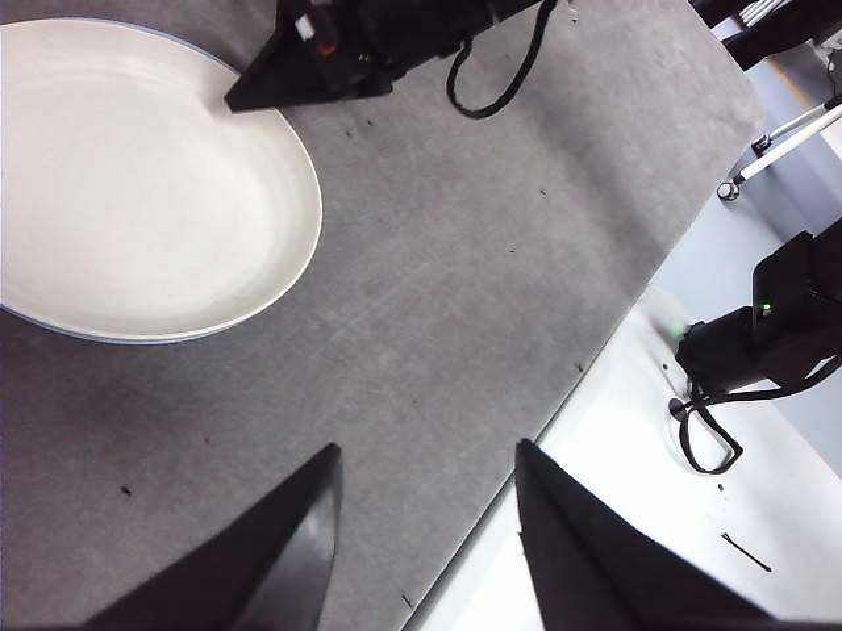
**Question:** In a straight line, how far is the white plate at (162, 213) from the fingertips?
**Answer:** Approximately 266 mm

